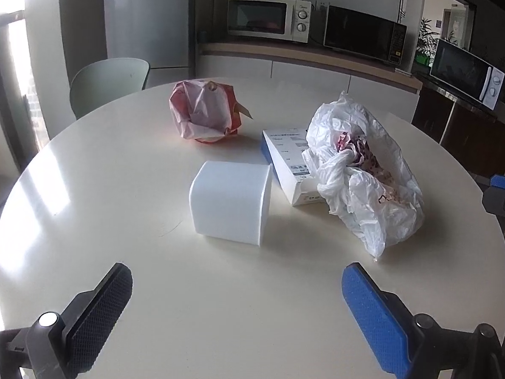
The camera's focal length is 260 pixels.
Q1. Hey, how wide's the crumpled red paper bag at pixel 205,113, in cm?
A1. Around 8.8 centimetres across.

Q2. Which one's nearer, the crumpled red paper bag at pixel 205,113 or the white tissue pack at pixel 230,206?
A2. The white tissue pack is closer to the camera.

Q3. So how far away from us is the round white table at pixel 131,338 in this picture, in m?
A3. 0.152 metres, roughly.

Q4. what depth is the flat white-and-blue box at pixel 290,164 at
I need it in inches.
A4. Looks like 10.6 inches.

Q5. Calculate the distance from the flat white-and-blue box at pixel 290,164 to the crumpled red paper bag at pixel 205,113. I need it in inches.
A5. About 5.4 inches.

